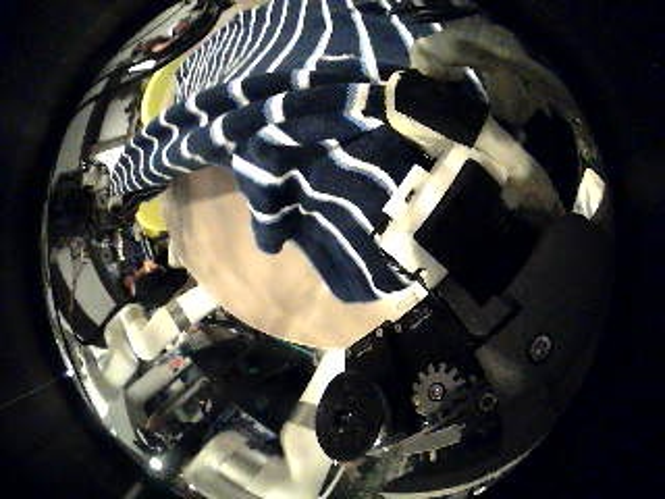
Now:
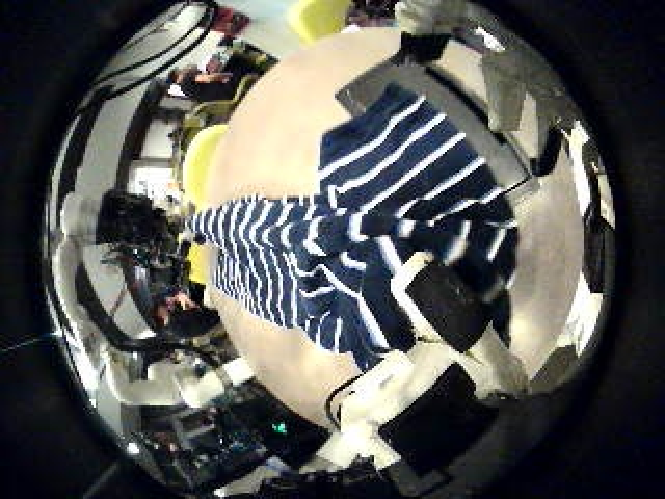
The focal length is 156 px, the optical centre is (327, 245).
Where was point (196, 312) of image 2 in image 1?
[162, 274]
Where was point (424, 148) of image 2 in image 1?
moved
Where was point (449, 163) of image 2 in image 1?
moved
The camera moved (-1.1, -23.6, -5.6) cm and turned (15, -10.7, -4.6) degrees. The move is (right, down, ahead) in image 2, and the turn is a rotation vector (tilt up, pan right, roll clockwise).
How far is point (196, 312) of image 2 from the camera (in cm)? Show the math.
Same point in image 1: (162, 274)
Lens distortion: too large to triangulate
Depth by eye ~ 114.8 cm
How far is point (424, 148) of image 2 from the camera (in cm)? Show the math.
Same point in image 1: it moved, so can't triangulate
Depth by eye ~ 9.0 cm
